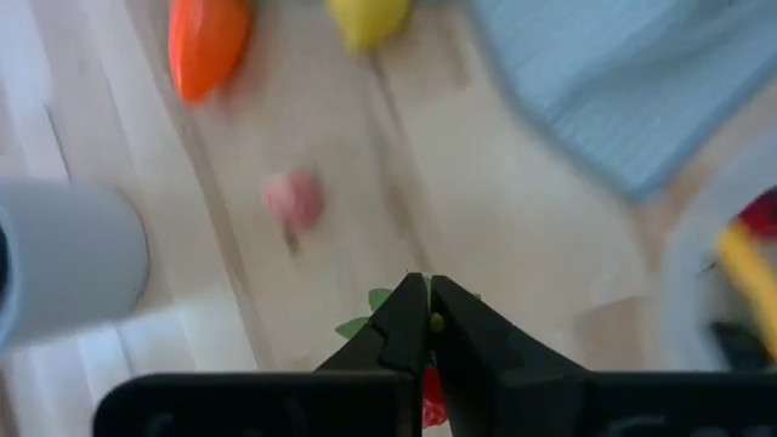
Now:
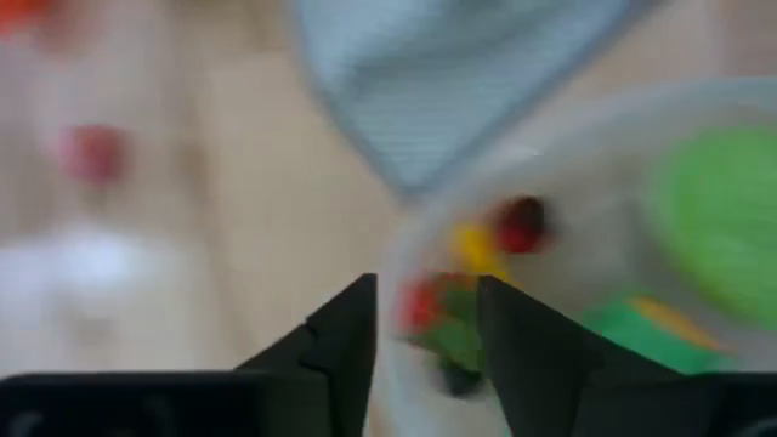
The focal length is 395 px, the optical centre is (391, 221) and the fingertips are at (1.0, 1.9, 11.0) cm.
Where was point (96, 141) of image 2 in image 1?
[300, 183]
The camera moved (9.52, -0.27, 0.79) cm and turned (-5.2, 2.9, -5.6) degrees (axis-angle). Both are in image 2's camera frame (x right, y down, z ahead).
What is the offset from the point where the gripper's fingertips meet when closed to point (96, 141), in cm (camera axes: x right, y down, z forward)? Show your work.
Same point in image 1: (300, 183)
Lens distortion: small
With the camera's turn undone = (300, 183) rotated by (5.2, -2.9, 5.6) degrees = (283, 136)
Shift in x = 283 - 96 = 187 px
Pixels from centre = 283 - 391 = -108 px
Depth = (focal length * move right - pixels from centre * move ahead) / shift = (395 * 9.52 - (-108) * 0.79) / 187 = (3760.4 - (-85.32)) / 187 = 3845.72 / 187 = 20.6 cm
Right of the camera ≈ -15.6 cm
Down from the camera ≈ -4.2 cm
From the fingertips = (right, down, depth) - fingertips = (-15.6, -4.2, 20.6) - (1.0, 1.9, 11.0) = (-16.6, -6.1, 9.6) cm
Between the fingers? no
